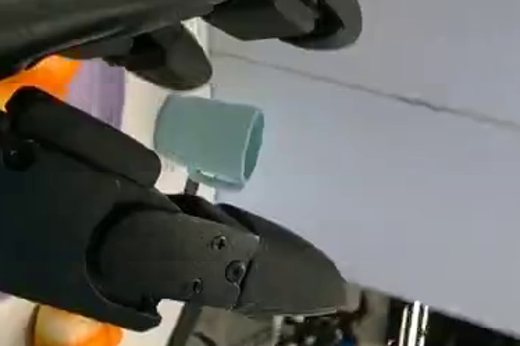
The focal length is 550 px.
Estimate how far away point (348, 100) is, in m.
0.60
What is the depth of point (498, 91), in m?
0.52
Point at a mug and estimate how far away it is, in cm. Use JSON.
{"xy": [206, 142], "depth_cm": 51.4}
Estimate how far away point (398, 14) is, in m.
0.51
